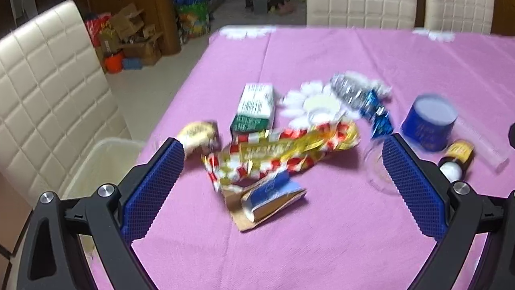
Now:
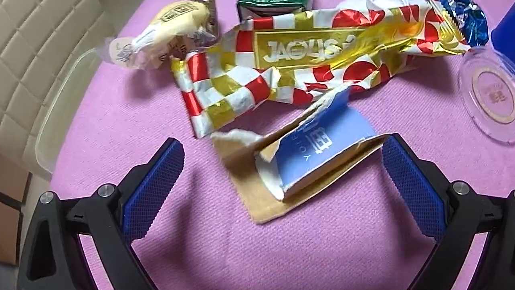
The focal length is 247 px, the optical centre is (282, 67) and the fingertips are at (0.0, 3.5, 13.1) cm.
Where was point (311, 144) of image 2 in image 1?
[269, 196]
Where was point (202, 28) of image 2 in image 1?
[211, 140]
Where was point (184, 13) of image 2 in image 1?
[201, 132]
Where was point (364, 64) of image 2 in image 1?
[296, 158]
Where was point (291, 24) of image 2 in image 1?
[257, 140]
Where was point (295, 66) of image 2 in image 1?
[260, 160]
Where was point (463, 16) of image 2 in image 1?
[373, 118]
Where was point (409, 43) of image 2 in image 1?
[322, 145]
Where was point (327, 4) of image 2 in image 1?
[282, 122]
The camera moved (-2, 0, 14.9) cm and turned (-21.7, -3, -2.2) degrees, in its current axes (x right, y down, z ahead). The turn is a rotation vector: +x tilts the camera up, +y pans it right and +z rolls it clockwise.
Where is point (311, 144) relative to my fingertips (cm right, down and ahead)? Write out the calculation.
In image 1: (269, 196)
Lens distortion: too large to triangulate
Estimated depth ≈ 12.9 cm
Right of the camera ≈ 1.6 cm
Down from the camera ≈ 4.2 cm
Offset = (right, down, depth) − fingertips = (1.6, 4.2, 12.9) − (0.0, 3.5, 13.1) = (1.6, 0.7, -0.2) cm
Would the fingertips close on that exact spot? yes
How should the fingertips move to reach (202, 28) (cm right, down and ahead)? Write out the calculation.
In image 1: (211, 140)
Lens distortion: too large to triangulate
Estimated depth ≈ 15.5 cm
Right of the camera ≈ -5.3 cm
Down from the camera ≈ -2.5 cm
Offset = (right, down, depth) − fingertips = (-5.3, -2.5, 15.5) − (0.0, 3.5, 13.1) = (-5.3, -6.0, 2.4) cm
Would the fingertips close on that exact spot? no
